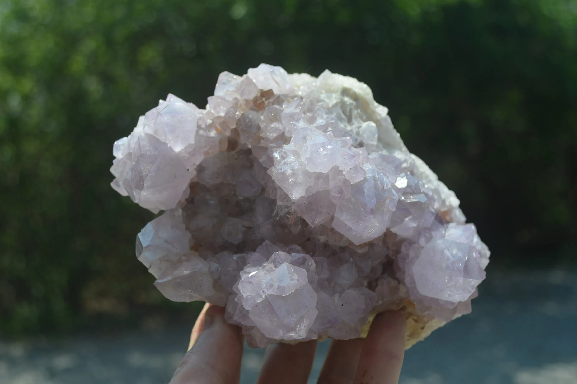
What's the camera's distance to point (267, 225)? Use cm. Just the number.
26.2

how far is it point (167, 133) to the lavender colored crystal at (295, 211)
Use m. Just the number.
0.053

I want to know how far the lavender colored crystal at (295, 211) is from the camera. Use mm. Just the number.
259

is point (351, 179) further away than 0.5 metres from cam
Nope

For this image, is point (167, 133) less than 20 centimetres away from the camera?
Nope

